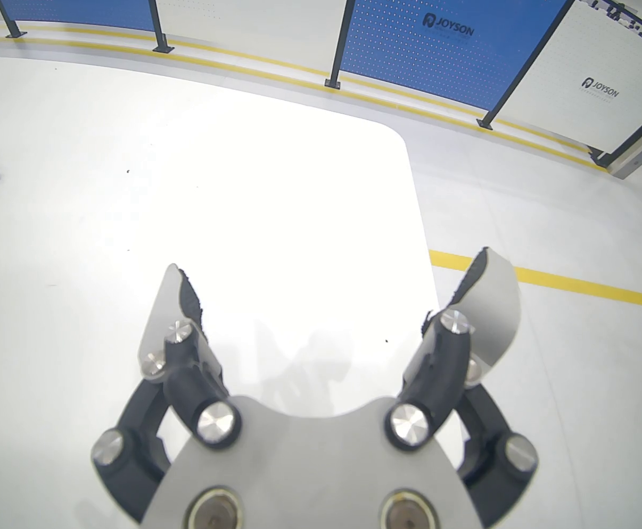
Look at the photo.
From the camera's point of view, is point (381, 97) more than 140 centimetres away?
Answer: Yes.
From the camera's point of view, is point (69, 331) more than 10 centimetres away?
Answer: Yes.
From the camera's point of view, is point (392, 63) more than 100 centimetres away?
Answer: Yes.
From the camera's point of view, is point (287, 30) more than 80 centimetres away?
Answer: Yes.
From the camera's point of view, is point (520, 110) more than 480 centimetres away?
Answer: No.
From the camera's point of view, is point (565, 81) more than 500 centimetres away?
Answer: No.
